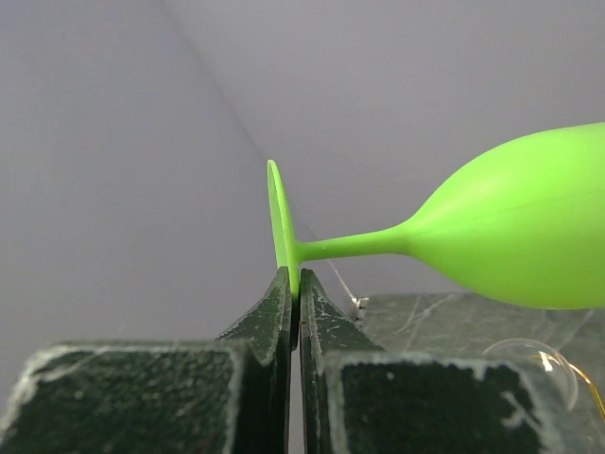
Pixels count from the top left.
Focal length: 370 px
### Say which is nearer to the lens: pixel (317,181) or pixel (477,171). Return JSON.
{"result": "pixel (477,171)"}

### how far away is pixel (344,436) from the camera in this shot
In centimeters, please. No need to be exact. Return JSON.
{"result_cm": 3}

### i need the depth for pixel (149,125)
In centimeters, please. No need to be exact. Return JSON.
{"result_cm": 43}

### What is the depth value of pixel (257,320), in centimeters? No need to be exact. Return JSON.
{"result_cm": 9}

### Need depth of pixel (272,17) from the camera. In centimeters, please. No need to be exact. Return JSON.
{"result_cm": 46}

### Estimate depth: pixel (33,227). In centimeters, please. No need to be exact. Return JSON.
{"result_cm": 32}

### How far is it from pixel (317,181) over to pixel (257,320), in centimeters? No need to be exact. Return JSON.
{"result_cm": 55}

